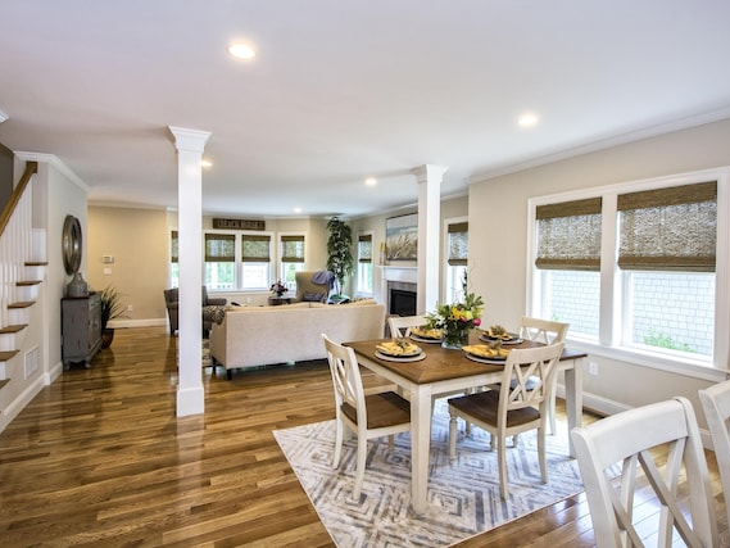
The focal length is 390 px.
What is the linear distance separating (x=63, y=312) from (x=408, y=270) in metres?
5.05

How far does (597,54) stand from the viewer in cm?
200

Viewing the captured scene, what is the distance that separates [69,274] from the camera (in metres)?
4.98

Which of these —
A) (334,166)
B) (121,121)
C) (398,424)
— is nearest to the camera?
(398,424)

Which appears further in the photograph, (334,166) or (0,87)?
(334,166)

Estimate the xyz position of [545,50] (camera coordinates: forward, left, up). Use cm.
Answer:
(197, -91, 112)

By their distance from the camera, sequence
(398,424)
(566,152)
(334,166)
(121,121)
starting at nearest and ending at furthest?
(398,424)
(121,121)
(566,152)
(334,166)

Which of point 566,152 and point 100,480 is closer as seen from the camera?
point 100,480

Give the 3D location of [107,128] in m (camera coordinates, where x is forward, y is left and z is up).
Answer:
(3.22, 2.10, 1.18)

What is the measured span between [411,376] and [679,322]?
8.06 feet

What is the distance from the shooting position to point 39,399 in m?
3.79

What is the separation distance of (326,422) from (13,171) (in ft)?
13.6

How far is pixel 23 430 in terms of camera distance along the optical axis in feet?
10.2

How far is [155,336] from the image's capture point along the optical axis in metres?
6.83

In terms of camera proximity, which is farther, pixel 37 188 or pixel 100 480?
pixel 37 188

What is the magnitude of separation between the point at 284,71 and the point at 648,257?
312cm

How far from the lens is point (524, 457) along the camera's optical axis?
2791mm

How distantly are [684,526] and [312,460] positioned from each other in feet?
7.19

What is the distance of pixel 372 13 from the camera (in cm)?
168

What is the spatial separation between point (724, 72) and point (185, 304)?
155 inches

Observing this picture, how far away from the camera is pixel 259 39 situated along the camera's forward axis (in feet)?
6.22

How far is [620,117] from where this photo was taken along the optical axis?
287cm

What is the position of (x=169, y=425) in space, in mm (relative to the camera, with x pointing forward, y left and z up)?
(3236, 1595, -1240)
